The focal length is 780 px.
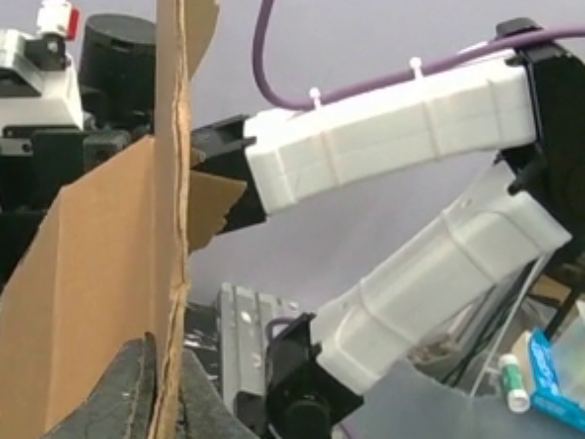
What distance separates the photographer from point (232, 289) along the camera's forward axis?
922 millimetres

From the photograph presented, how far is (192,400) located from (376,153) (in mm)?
403

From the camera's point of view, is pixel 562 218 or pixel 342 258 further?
pixel 342 258

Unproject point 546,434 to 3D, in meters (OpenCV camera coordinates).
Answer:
(0.290, 0.249, 0.934)

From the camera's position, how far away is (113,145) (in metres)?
0.405

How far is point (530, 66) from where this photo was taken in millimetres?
486

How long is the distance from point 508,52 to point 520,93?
3.0 cm

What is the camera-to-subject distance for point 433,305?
1.884 ft

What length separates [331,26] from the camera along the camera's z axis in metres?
0.789

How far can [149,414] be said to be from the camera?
0.346 feet

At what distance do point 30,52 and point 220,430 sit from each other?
1.188 ft

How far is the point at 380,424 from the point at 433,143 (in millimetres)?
413

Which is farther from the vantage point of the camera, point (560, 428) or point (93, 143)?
point (560, 428)

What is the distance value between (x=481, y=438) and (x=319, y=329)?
35.6 cm

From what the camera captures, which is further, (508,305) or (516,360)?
(516,360)

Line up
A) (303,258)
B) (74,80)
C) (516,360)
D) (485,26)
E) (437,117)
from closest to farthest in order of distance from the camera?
(74,80), (437,117), (485,26), (303,258), (516,360)

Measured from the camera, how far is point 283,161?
19.65 inches

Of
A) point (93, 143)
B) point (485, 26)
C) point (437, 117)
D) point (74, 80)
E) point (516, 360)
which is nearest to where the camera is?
point (93, 143)

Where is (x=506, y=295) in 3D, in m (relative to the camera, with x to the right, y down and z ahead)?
(0.242, 0.089, 0.930)

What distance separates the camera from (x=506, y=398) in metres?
0.955

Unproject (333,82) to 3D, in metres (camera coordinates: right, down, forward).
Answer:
(0.039, -0.139, 0.816)

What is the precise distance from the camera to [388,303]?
0.576 m

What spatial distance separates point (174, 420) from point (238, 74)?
2.369 feet
